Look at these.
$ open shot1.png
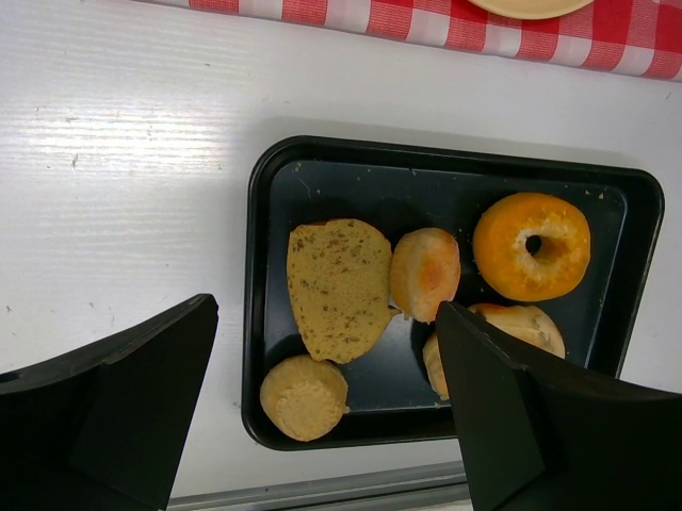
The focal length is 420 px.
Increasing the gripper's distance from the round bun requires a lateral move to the left.
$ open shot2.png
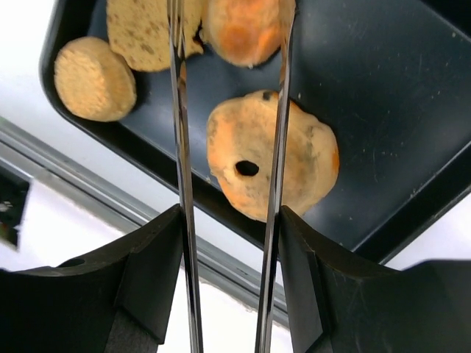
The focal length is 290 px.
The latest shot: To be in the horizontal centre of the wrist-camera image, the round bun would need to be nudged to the right.
